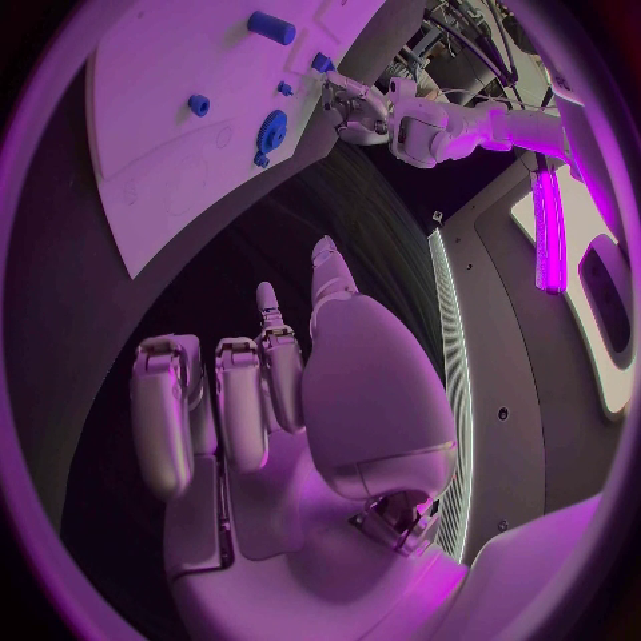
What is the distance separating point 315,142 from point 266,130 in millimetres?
356

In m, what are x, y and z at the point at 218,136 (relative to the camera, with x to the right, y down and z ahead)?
(-0.110, -0.165, 0.145)

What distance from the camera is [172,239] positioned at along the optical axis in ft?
0.61

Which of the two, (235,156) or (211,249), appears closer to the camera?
(235,156)

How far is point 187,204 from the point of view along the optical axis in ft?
0.58

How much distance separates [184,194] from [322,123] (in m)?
0.42

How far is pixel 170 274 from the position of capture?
0.745 feet

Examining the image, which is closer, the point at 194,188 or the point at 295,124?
the point at 194,188

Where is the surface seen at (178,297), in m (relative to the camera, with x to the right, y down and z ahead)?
(-0.233, -0.030, 0.252)

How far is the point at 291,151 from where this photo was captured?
1.164ft

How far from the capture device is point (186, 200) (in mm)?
169

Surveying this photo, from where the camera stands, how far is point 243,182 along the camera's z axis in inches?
10.47

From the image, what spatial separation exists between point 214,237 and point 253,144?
163 mm

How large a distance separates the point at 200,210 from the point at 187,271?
0.10 metres

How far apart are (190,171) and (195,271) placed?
16.9 centimetres

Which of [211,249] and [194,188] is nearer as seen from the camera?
[194,188]

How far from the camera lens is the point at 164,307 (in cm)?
23.4

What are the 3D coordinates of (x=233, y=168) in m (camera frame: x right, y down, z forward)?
(-0.122, -0.178, 0.214)

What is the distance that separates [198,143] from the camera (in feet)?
0.42

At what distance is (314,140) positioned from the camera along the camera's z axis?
44.3 centimetres

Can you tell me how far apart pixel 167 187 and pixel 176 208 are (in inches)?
1.45
